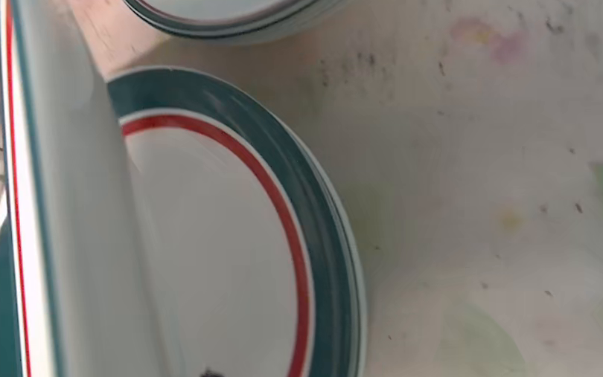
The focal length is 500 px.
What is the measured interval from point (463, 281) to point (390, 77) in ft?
0.276

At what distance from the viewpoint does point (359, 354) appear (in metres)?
0.212

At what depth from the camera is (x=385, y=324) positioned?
0.235 m

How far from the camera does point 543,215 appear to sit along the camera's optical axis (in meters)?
0.222

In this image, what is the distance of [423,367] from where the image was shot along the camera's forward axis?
230 mm

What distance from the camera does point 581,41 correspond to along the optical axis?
22.3 cm

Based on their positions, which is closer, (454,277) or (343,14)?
(454,277)

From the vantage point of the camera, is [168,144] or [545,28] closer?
[545,28]

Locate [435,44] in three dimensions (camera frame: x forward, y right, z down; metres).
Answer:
(0.239, 0.056, -0.061)

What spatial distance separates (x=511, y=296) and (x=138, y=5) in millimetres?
201

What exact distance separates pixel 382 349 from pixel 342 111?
0.319 ft

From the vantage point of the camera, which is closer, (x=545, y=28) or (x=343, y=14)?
(x=545, y=28)

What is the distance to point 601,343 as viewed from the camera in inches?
8.44

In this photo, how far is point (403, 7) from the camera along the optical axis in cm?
24.4

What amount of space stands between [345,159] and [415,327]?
70 mm

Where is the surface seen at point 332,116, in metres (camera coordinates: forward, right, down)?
(0.250, 0.013, -0.033)

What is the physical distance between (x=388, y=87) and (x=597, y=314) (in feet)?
0.346

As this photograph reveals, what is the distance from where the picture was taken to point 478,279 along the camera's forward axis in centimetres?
22.7

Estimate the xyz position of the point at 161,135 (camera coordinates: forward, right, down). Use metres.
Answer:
(0.252, -0.072, -0.025)

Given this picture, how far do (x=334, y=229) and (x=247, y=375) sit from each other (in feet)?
0.251

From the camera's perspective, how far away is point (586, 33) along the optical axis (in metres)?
0.223
